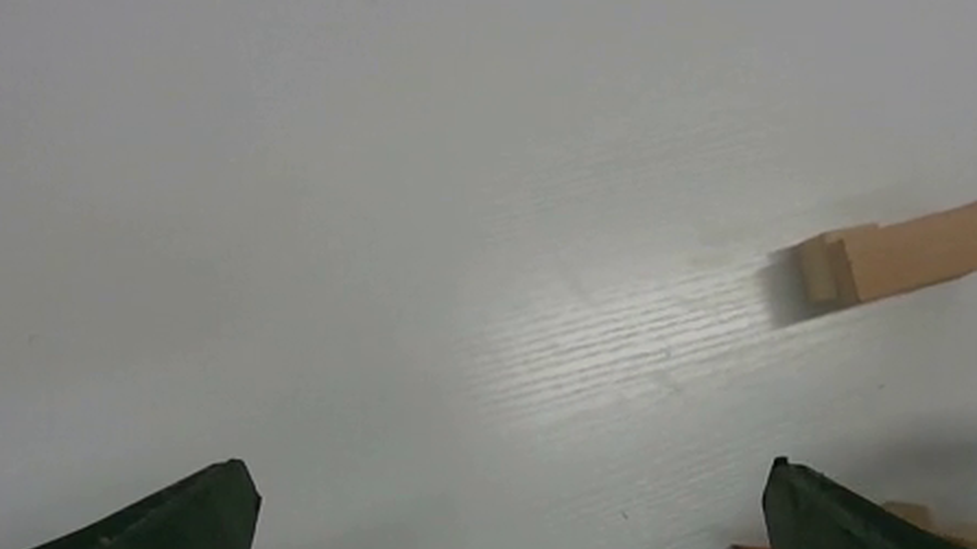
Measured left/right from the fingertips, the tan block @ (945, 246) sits 7.4 inches right.
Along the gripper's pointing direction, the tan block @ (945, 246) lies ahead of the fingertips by 8.1 inches.
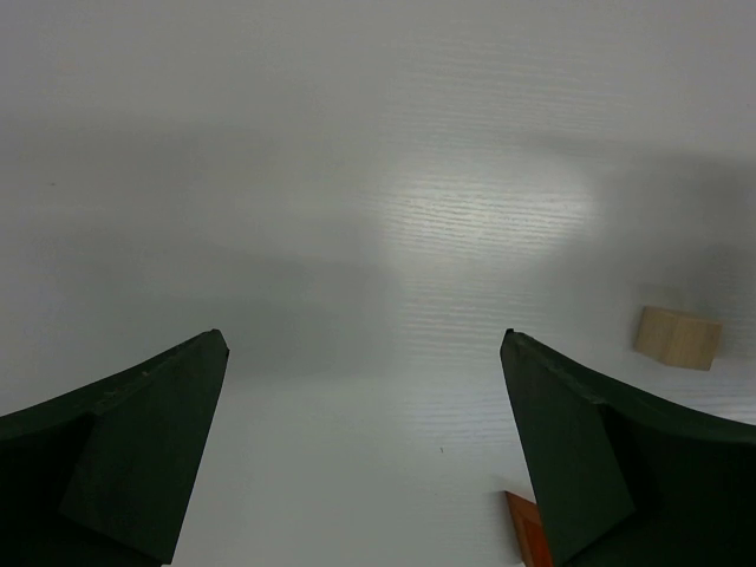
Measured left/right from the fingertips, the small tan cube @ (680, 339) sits 7.0 inches right.
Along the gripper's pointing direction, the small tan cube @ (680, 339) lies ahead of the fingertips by 2.4 inches.
